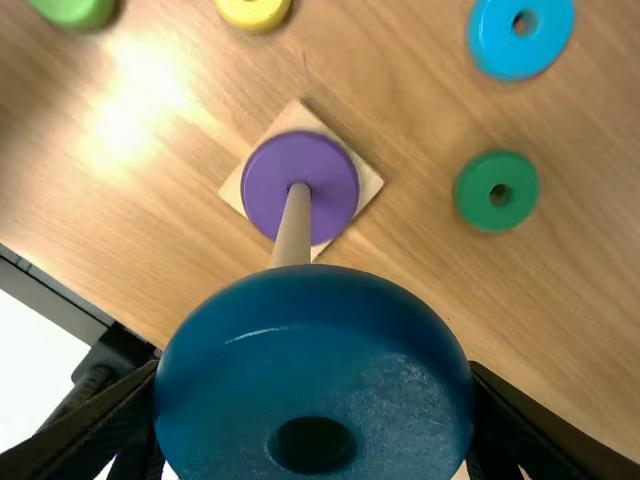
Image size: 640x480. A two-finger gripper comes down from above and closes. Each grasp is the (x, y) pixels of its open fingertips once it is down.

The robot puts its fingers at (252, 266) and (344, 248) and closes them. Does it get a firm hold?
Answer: Yes

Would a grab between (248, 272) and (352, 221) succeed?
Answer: Yes

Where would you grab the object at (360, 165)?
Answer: [[225, 292], [367, 154]]

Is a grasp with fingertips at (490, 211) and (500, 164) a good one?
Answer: No

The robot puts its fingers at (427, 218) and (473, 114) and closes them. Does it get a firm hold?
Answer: No

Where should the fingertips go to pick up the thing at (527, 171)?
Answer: [[462, 234], [520, 138]]

